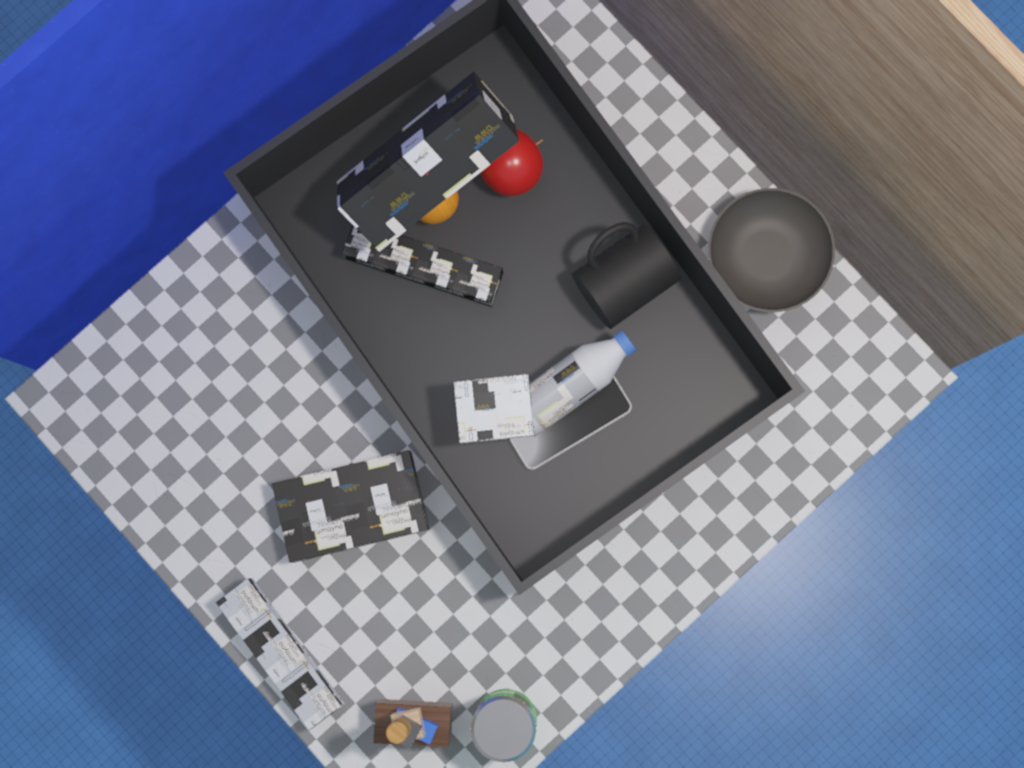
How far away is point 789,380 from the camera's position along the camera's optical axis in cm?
180.8

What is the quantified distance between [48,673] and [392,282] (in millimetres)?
1057

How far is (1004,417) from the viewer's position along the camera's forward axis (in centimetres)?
258.4

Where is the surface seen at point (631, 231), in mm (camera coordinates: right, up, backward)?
(141, 179, -1863)

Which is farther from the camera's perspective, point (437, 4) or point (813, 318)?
point (437, 4)

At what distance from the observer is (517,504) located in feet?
6.289

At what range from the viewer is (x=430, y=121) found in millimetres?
1812

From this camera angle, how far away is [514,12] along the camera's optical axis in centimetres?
187.2

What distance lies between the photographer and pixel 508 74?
1977 millimetres

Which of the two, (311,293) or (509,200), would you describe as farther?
(509,200)

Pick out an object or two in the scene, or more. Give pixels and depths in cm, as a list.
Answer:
- box [428, 266]: 191.3 cm
- bottle [576, 379]: 185.7 cm

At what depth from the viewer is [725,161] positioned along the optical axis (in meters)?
1.961

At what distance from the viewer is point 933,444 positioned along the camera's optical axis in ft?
8.472

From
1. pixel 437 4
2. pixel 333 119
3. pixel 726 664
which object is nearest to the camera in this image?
pixel 333 119

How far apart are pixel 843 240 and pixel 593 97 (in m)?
0.442

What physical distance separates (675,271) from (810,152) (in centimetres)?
28.8

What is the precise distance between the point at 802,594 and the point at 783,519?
690 mm

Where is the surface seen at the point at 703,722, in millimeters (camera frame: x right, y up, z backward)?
(307, -543, -2542)
